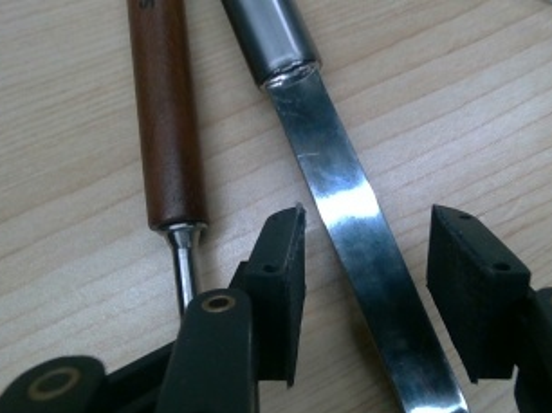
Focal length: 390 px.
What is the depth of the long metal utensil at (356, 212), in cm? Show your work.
Actual size ≈ 1.4 cm
Edge pixels: (326, 227), (378, 203)
Size in the image = √((378 − 326)² + (227 − 203)²) = 57 px
Depth = focal length × actual size ÷ size in the image = 390 × 1.4 ÷ 57 = 9.6 cm
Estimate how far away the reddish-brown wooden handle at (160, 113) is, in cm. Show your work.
Actual size ≈ 1.6 cm
Edge pixels: (139, 115), (195, 110)
Size in the image = √((195 − 139)² + (115 − 110)²) = 56 px
Depth = focal length × actual size ÷ size in the image = 390 × 1.6 ÷ 56 = 11.1 cm
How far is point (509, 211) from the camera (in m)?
0.13
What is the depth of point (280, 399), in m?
0.12
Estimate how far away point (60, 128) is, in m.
0.13
